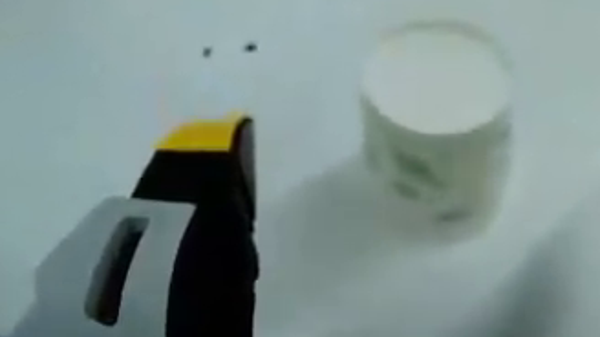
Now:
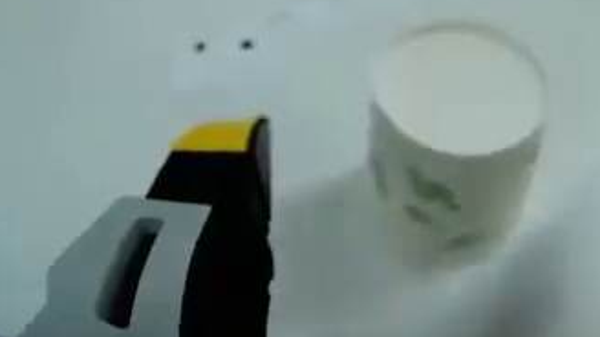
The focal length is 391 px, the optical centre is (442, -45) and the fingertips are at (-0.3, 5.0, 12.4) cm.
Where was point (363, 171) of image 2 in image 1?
[358, 160]
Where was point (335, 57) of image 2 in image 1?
[330, 57]
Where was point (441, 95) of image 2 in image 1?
[419, 84]
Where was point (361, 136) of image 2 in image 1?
[355, 128]
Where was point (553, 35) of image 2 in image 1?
[540, 29]
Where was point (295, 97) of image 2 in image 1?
[293, 96]
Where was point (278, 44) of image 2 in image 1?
[277, 48]
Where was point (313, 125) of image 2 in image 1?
[310, 121]
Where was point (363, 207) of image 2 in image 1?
[359, 195]
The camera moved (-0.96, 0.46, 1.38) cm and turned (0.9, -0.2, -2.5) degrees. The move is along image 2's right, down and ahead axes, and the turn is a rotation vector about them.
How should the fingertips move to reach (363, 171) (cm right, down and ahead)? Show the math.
Match in image 1: (358, 160)
Lens distortion: too large to triangulate
Estimated depth ≈ 16.0 cm
Right of the camera ≈ -3.7 cm
Down from the camera ≈ 10.1 cm
From the fingertips = (right, down, depth) − fingertips = (-3.7, 10.1, 16.0) − (-0.3, 5.0, 12.4) = (-3.4, 5.1, 3.6) cm
Would the fingertips close on that exact spot? no
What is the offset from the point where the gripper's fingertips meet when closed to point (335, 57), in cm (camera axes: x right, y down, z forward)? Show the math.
Match in image 1: (330, 57)
Lens distortion: small
Corrected for the turn = (330, 57) rotated by (-0.9, 0.2, 2.5) degrees = (327, 58)
Parallax in x = 327 − 335 = -8 px, too small to triangulate
Estimated depth ≈ 22.5 cm
Right of the camera ≈ -6.5 cm
Down from the camera ≈ 6.2 cm
From the fingertips = (right, down, depth) − fingertips = (-6.5, 6.2, 22.5) − (-0.3, 5.0, 12.4) = (-6.2, 1.2, 10.1) cm
Would the fingertips close on that exact spot? no
